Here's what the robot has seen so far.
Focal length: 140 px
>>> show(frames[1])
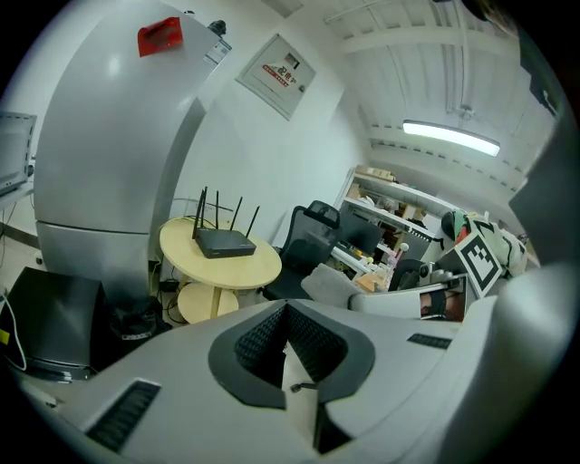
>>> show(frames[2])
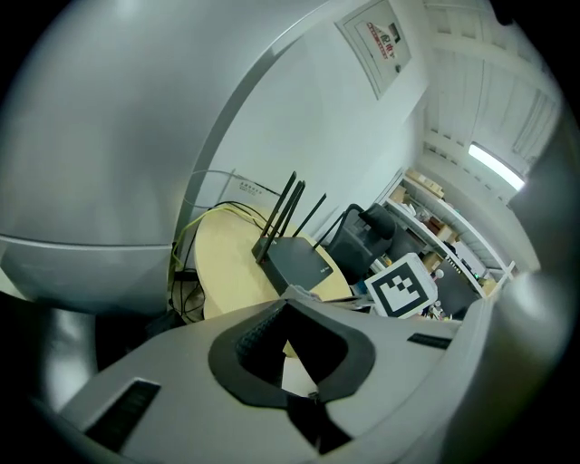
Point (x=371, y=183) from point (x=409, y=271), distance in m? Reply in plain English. About 1.37 meters, straight-line.
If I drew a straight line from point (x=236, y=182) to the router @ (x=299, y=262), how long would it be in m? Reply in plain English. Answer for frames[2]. Roughly 0.42 meters.
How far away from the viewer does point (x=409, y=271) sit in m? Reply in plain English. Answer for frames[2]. 0.12 meters, roughly.
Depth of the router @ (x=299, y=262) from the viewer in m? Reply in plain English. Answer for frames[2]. The depth is 0.37 meters.
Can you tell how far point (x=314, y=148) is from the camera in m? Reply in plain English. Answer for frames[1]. It's 1.20 meters away.
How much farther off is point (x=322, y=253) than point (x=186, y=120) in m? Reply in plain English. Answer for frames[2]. I'd say 0.52 meters.
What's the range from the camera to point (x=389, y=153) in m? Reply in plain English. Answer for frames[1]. Roughly 2.22 meters.
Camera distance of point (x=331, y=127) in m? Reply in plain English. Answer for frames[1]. Point (x=331, y=127) sits about 1.41 meters away.
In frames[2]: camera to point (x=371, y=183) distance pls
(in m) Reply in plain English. 1.20 meters from the camera.
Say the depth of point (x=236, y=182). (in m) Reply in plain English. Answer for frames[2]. About 0.54 meters from the camera.
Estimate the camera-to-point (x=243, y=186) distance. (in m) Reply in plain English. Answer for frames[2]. Somewhere near 0.57 meters.
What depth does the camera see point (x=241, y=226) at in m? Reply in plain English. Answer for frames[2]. I'd say 0.42 meters.
